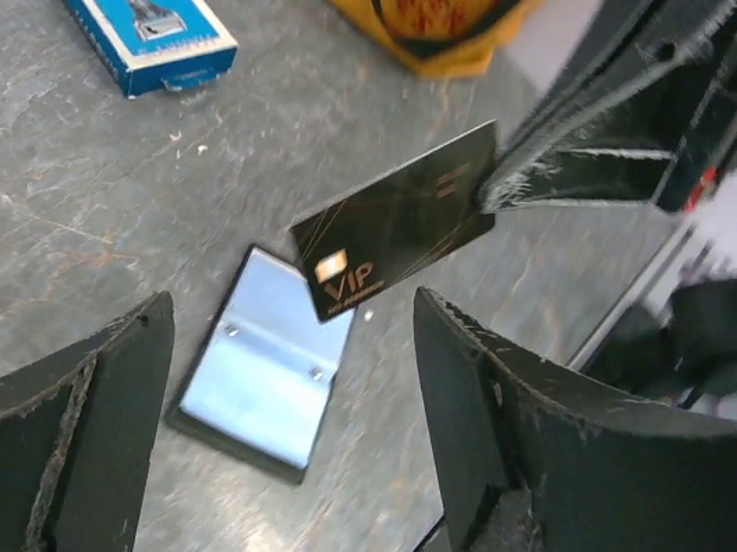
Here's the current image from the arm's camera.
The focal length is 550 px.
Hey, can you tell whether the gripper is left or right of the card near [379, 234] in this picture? left
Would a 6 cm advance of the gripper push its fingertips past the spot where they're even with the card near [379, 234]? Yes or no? yes
